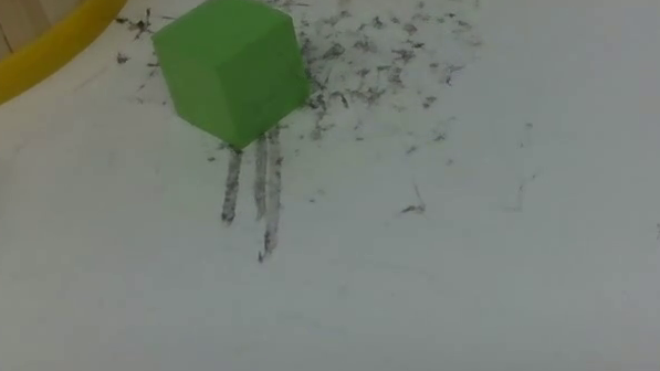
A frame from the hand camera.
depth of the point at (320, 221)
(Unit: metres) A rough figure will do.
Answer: It's about 0.30 metres away.
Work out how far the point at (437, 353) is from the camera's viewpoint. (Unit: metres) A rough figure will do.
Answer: The depth is 0.26 metres.
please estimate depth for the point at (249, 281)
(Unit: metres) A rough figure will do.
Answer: 0.29 metres from the camera.
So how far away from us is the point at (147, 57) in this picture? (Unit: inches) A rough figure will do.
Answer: Somewhere near 15 inches.
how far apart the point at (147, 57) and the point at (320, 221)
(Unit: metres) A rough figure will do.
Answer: Just about 0.12 metres.
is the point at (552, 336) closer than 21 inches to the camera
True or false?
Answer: True.
